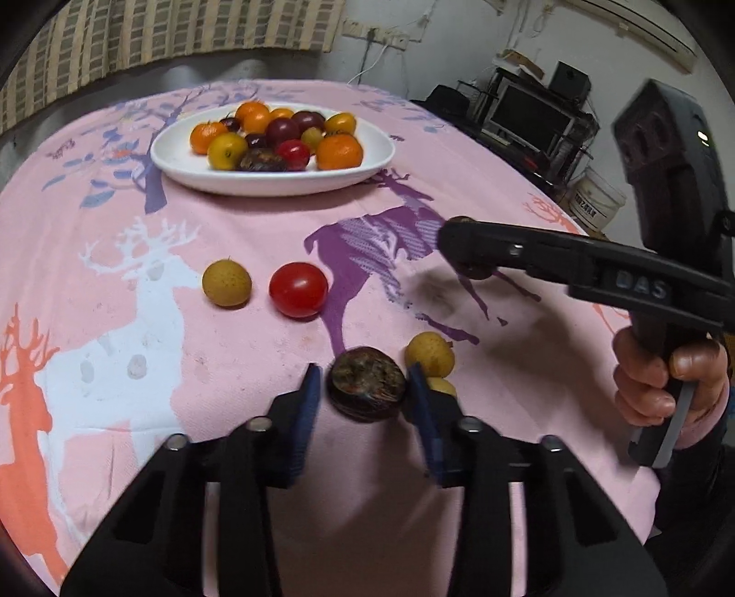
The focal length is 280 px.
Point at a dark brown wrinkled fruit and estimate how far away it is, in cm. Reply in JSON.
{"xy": [366, 384], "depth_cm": 11.4}
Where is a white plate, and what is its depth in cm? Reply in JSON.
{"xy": [172, 154], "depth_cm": 20.7}
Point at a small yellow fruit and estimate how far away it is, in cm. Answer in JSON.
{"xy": [225, 280], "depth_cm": 13.2}
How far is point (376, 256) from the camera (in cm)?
19.4
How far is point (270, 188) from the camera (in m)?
0.179
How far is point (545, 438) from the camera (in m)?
0.066
